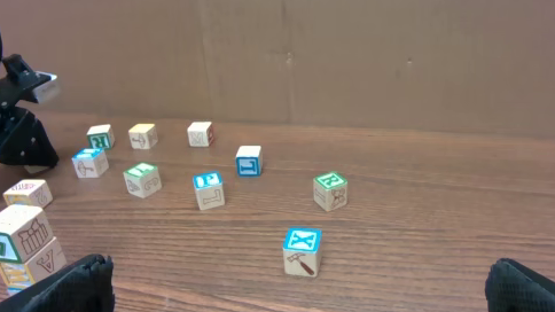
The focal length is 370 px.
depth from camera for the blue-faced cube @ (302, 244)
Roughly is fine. Roughly 0.33 m.
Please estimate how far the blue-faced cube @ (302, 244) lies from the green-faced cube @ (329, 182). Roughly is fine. Roughly 0.11 m.
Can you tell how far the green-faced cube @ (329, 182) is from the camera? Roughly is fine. Roughly 0.42 m.
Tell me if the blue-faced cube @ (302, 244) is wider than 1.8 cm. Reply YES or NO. YES.
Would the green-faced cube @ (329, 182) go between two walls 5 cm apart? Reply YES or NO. YES.
